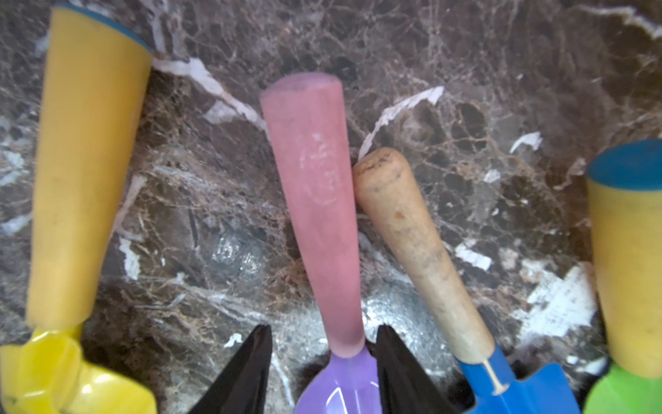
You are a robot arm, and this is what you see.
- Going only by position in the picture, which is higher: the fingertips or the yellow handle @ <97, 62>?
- the yellow handle @ <97, 62>
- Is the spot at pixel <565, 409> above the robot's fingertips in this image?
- no
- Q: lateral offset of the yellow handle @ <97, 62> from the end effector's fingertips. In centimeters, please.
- 7.1 cm to the left
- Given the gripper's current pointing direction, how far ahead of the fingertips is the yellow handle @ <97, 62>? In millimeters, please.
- 21 mm
